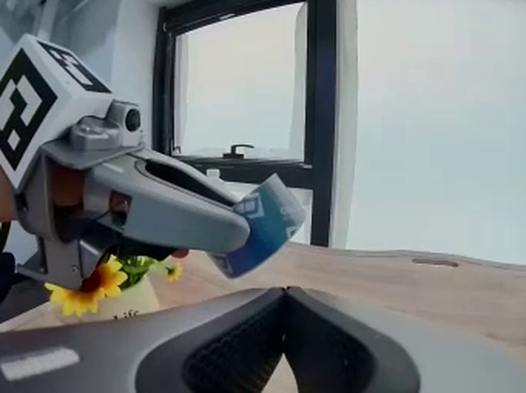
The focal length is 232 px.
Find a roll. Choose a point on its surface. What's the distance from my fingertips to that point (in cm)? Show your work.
Where the fingertips would meet: pixel (271, 282), depth ≈ 10.7 cm
Roll: pixel (269, 219), depth ≈ 15.3 cm
Forward = object depth − fingertip depth = 15.3 − 10.7 = 4.6 cm
Right of the fingertips ≈ -0.4 cm
Down from the fingertips ≈ -2.2 cm
Straight-line distance = √(forward² + right² + down²) = √(4.6² + (-0.4)² + (-2.2)²) = 5.1 cm
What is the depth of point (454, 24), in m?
0.69
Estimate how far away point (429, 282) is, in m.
0.43
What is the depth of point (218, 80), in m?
1.07
